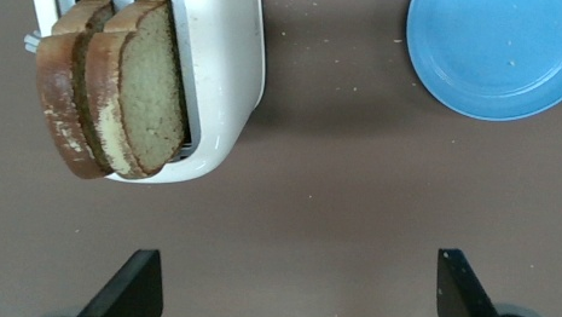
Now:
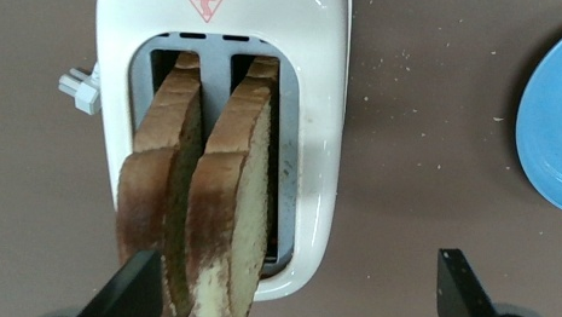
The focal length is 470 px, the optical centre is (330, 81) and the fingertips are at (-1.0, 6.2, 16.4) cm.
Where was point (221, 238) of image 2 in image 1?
[111, 83]
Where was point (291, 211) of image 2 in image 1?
[195, 98]
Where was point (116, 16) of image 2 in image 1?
out of view
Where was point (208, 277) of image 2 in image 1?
[105, 114]
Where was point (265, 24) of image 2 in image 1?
out of view
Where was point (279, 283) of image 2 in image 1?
[194, 162]
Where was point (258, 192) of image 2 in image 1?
[162, 79]
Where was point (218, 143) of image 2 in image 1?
[112, 26]
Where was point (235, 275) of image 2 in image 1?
[130, 119]
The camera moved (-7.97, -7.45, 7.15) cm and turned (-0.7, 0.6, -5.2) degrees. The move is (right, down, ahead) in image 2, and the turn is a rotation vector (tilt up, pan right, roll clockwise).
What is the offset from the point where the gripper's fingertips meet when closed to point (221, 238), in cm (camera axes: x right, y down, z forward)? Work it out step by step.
Same point in image 1: (111, 83)
Lens distortion: small
Without the rotation = (111, 83) rotated by (0.7, -0.6, 5.2) degrees = (106, 57)
Shift in y = 57 - 238 = -181 px
Pixels from centre = 57 - 81 = -24 px
Depth = (focal length * move down - pixels from centre * move ahead) / shift = (470 * (-7.45) - (-24) * 7.15) / (-181) = (-3501.5 - (-171.6)) / (-181) = -3329.9 / (-181) = 18.4 cm
Right of the camera = (x - centre x) * depth / focal length = (221 - 330) * 18.4 / 470 = -4.3 cm
Down from the camera = (y - centre y) * depth / focal length = (238 - 81) * 18.4 / 470 = 6.1 cm
From the fingertips = (right, down, depth) - fingertips = (-4.3, 6.1, 18.4) - (-1.0, 6.2, 16.4) = (-3.3, -0.1, 2.0) cm
If I closed now, would that point be between the fingertips? no
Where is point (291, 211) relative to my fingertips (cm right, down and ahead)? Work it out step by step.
Same point in image 1: (195, 98)
Lens distortion: small
Without the rotation = (195, 98) rotated by (0.7, -0.6, 5.2) degrees = (189, 80)
Shift in y = 80 - 211 = -131 px
Pixels from centre = 80 - 81 = -1 px
Depth = (focal length * move down - pixels from centre * move ahead) / shift = (470 * (-7.45) - (-1) * 7.15) / (-131) = (-3501.5 - (-7.15)) / (-131) = -3494.35 / (-131) = 26.7 cm
Right of the camera = (x - centre x) * depth / focal length = (291 - 330) * 26.7 / 470 = -2.2 cm
Down from the camera = (y - centre y) * depth / focal length = (211 - 81) * 26.7 / 470 = 7.4 cm
From the fingertips = (right, down, depth) - fingertips = (-2.2, 7.4, 26.7) - (-1.0, 6.2, 16.4) = (-1.2, 1.2, 10.3) cm
If I closed now, would that point be between the fingertips? no
